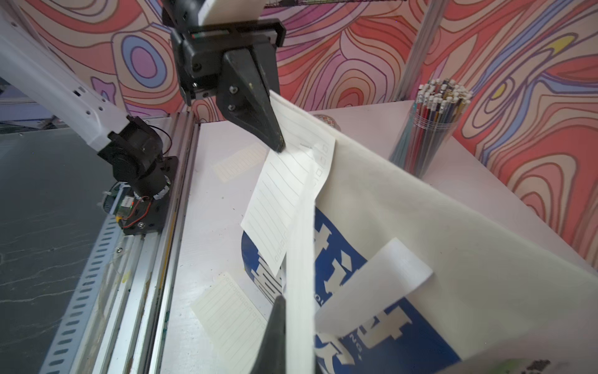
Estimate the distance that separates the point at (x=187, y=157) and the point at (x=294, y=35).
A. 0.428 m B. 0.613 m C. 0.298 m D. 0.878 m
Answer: A. 0.428 m
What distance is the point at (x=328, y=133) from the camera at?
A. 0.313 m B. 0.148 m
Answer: B. 0.148 m
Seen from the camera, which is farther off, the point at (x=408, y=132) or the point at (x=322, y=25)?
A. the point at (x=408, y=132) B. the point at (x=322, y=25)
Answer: B. the point at (x=322, y=25)
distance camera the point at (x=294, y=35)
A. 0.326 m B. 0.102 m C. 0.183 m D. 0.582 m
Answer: D. 0.582 m
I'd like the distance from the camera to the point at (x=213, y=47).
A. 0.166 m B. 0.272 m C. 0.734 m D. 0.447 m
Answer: A. 0.166 m
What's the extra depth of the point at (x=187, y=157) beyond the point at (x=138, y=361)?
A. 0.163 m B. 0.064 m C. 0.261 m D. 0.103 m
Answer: C. 0.261 m
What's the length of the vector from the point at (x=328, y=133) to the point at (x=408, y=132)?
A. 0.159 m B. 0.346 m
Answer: B. 0.346 m
